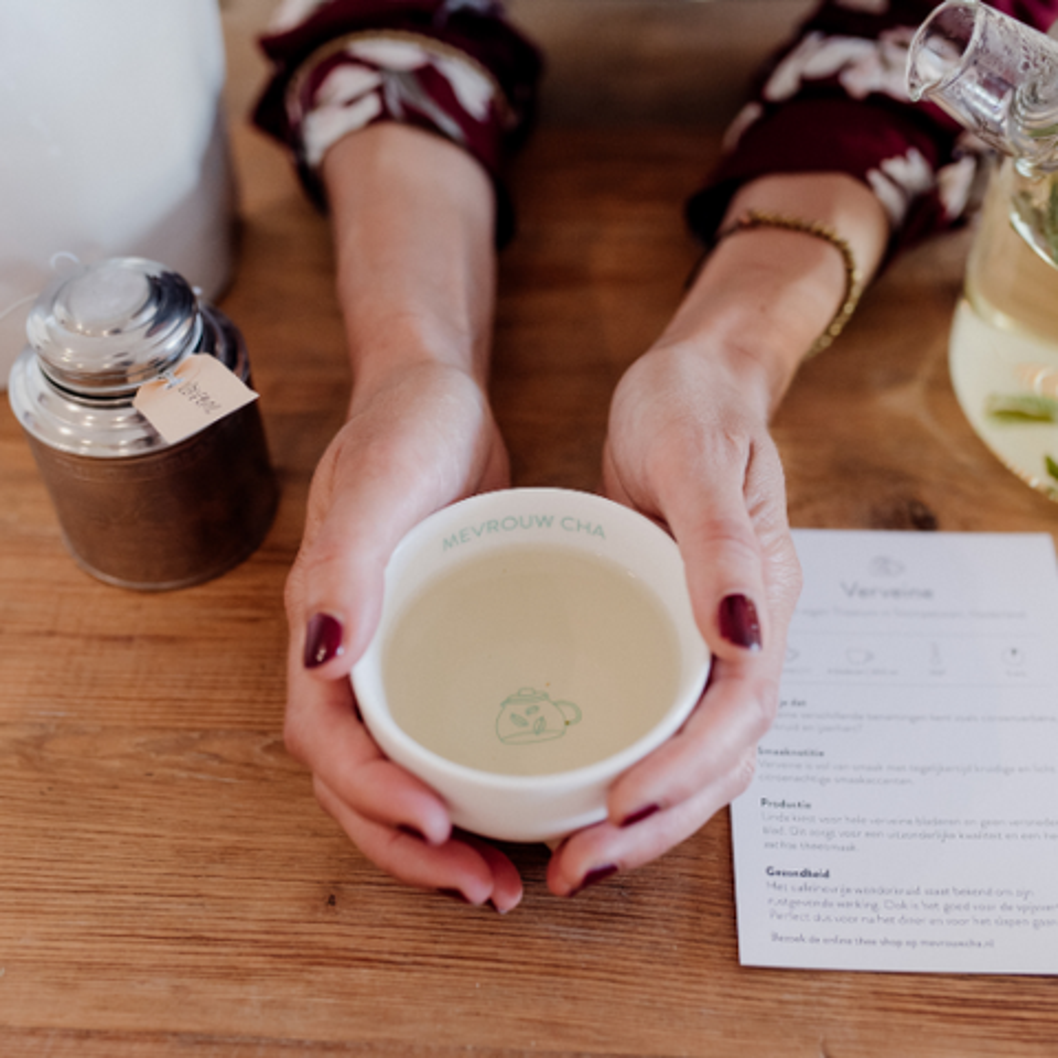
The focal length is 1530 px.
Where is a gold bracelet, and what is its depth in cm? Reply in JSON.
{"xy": [816, 232], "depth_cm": 57.9}
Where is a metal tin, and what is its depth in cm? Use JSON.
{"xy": [120, 448], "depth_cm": 47.2}
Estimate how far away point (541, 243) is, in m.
0.650
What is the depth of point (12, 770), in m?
0.484
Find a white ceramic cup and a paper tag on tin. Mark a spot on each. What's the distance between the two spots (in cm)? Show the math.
White ceramic cup: at (477, 543), depth ≈ 46.0 cm
Paper tag on tin: at (192, 397), depth ≈ 47.1 cm
Offset across the image ≈ 9.9 cm
Depth offset = 47.1 − 46.0 = 1.1 cm
Straight-line distance = √(offset across the image² + depth offset²) = √(9.9² + 1.1²) = 10.0 cm
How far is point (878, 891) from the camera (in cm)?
45.8
